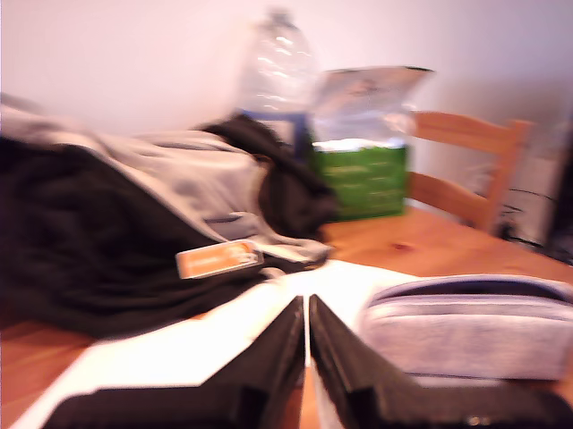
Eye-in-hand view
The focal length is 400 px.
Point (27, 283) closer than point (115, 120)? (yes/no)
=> yes
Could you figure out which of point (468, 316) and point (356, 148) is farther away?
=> point (356, 148)
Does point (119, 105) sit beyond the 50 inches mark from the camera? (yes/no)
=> no
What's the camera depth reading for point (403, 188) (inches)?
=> 29.0 inches
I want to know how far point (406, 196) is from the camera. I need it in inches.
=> 29.4 inches
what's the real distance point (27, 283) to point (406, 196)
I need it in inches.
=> 23.4 inches
